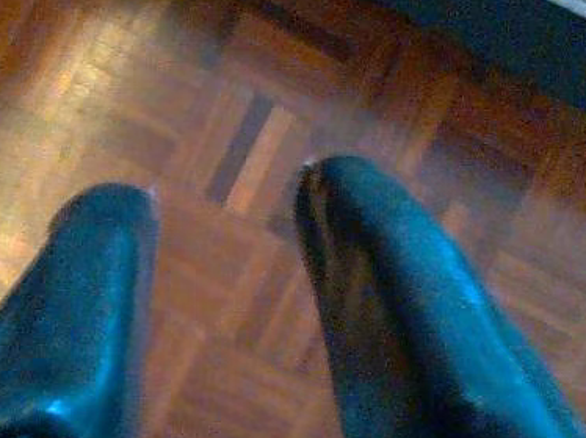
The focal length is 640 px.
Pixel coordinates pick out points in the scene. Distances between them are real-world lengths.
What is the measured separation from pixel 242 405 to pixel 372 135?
32.8 cm

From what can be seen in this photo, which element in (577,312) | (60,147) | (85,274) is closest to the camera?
(85,274)

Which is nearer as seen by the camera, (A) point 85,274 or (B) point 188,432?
(A) point 85,274

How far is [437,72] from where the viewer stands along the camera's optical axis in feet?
2.303

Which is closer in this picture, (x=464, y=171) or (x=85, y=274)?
(x=85, y=274)

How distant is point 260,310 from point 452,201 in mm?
244

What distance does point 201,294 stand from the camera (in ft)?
2.208

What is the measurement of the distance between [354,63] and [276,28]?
0.091 metres

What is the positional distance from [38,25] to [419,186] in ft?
1.436

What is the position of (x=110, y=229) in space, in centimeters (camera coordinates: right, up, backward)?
(-2.2, -0.1, -7.2)

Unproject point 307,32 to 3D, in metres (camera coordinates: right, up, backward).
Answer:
(0.013, 0.196, -0.673)

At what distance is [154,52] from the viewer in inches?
25.52

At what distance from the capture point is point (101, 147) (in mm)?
644

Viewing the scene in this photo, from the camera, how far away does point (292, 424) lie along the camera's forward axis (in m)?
0.697

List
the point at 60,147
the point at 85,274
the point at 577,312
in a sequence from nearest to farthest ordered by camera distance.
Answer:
1. the point at 85,274
2. the point at 60,147
3. the point at 577,312

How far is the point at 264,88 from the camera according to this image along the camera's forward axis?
0.671m

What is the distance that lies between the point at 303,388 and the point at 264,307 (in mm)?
102

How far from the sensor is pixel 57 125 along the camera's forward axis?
0.633 m

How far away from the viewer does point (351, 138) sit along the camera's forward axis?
2.269 feet

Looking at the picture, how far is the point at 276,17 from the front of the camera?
66.6 centimetres

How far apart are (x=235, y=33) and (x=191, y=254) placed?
9.32 inches

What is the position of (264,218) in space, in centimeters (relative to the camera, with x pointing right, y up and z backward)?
(-3.3, 0.0, -68.2)
